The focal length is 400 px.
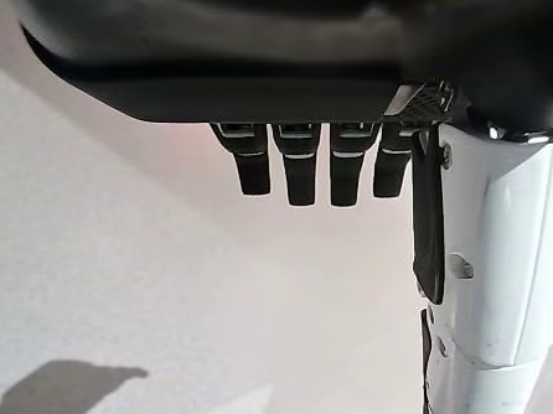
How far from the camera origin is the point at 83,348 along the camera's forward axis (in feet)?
2.067

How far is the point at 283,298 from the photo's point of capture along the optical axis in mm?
890

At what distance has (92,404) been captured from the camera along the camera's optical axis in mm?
590

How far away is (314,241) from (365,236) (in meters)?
0.227

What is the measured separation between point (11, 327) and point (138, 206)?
0.308 metres

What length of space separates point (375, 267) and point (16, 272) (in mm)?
838

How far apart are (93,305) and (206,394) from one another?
23.3cm

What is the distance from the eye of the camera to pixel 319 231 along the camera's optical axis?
43.27 inches

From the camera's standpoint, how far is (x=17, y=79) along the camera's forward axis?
0.868m

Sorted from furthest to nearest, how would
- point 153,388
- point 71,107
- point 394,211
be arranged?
point 394,211, point 71,107, point 153,388

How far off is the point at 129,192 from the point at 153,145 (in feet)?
0.512

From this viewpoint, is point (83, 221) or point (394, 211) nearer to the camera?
point (83, 221)

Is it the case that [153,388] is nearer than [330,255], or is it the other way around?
[153,388]

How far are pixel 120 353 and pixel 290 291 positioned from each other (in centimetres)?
37.9

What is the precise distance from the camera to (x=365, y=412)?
82.0 cm

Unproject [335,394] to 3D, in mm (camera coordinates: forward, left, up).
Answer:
(807, -121, -391)

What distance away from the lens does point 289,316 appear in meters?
0.866

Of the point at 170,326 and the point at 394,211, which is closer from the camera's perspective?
the point at 170,326

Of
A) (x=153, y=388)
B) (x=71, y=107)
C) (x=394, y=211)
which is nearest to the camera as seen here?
(x=153, y=388)

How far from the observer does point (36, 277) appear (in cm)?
66.0

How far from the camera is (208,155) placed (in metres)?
1.039

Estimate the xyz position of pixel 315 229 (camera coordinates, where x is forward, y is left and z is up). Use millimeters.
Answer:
(1092, -107, -64)

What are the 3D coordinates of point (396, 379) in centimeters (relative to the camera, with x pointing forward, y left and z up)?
(92.4, -28.7, -41.8)
